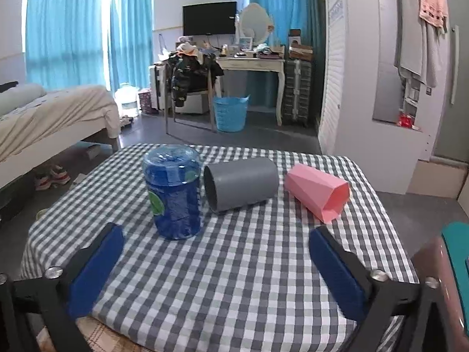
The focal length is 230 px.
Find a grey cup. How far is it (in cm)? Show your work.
Location: (242, 182)
Edges: (238, 160), (245, 206)
Size in pixels = √((245 − 238)² + (206 − 160)²) = 47 px
True size ≈ 6.9 cm
Depth = focal length × true size ÷ size in pixels = 230 × 6.9 ÷ 47 = 33.8 cm
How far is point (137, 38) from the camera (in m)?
3.043
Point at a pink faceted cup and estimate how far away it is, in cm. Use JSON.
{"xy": [317, 191], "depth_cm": 29.3}
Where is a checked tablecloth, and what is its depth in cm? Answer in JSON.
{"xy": [217, 281], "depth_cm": 22.3}
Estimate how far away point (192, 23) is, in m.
2.543
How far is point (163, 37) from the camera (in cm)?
284.2
